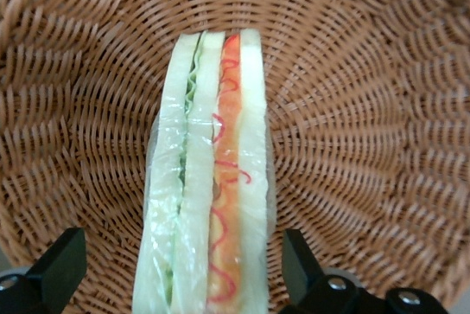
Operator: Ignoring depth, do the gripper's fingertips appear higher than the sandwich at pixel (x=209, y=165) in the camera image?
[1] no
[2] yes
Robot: [1]
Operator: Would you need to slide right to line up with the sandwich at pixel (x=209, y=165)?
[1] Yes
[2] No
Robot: [1]
